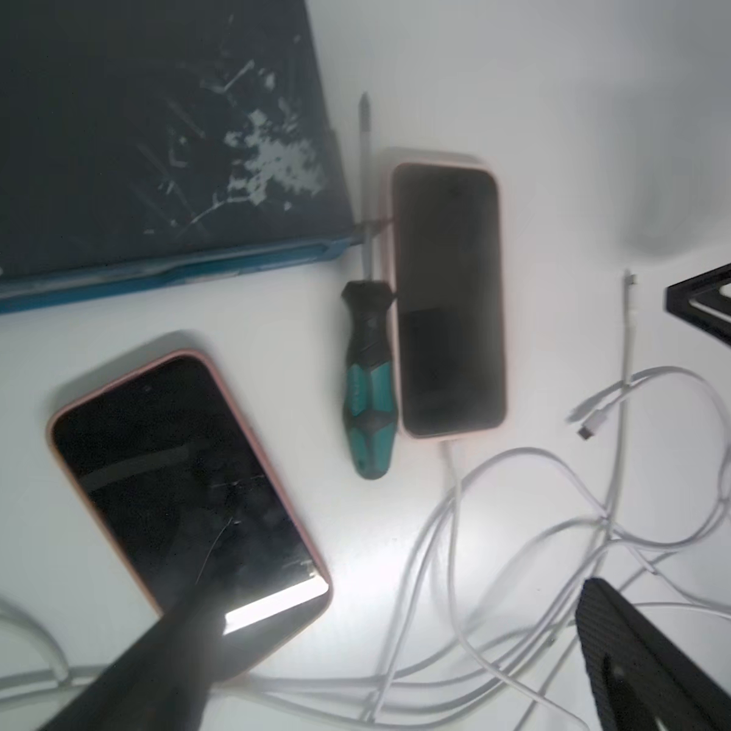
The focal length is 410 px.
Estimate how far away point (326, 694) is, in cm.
23.2
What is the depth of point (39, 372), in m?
0.19
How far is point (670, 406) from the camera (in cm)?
31.8
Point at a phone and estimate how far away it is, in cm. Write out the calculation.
Pixel: (158, 450)
Edge pixels: (116, 381), (275, 648)
Size in pixels = sqrt((275 - 116)**2 + (648 - 381)**2) = 311 px
Actual size ~ 15.1 cm
Depth = focal length * actual size / size in pixels = 410 * 15.1 / 311 = 19.9 cm
